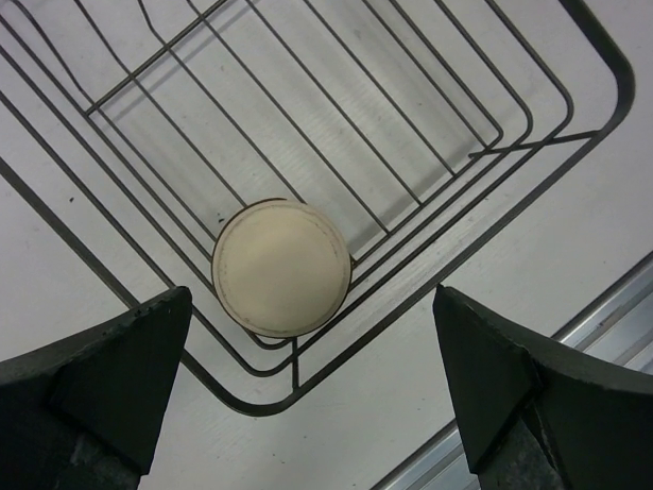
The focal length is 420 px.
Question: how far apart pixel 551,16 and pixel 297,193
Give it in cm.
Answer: 23.3 cm

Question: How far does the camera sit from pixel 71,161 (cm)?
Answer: 29.2 cm

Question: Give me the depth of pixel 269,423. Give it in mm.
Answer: 304 mm

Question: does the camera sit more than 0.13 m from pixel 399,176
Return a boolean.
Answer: true

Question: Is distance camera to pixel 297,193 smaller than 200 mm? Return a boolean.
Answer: false

